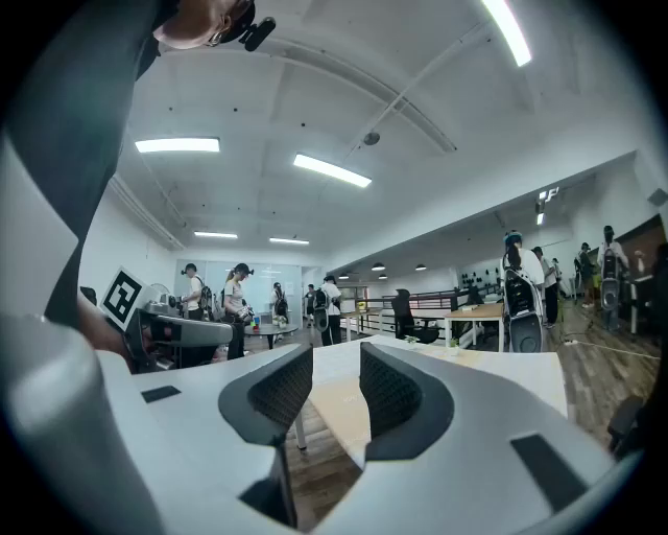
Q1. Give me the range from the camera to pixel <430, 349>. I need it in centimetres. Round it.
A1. 79cm

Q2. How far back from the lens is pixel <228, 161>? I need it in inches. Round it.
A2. 98in

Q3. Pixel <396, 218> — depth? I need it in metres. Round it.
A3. 3.36m

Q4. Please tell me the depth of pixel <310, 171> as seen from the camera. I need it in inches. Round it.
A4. 121in

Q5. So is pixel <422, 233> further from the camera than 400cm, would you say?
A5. No

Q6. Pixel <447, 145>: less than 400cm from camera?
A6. Yes

